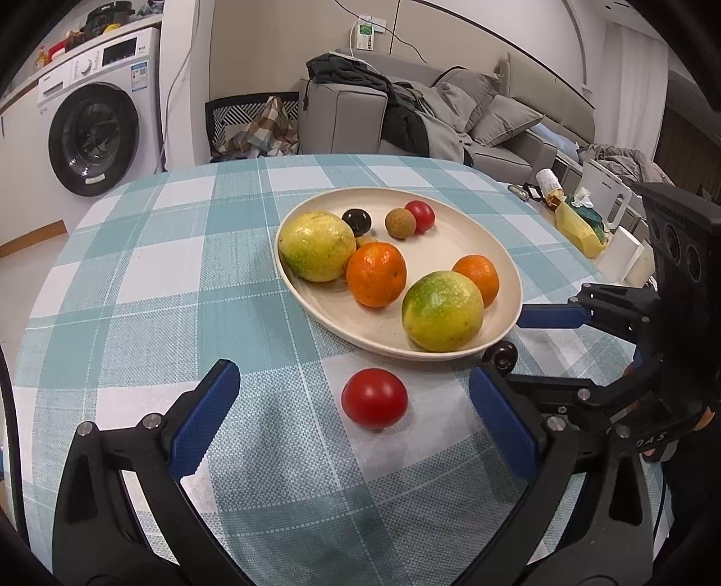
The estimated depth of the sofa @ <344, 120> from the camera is 0.810 meters.
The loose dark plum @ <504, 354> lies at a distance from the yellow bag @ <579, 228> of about 0.584 meters.
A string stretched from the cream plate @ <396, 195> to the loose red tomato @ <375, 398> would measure 0.218 meters.
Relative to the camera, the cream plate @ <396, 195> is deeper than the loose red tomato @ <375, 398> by 0.162 meters.
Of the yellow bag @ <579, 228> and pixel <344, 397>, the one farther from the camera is the yellow bag @ <579, 228>.
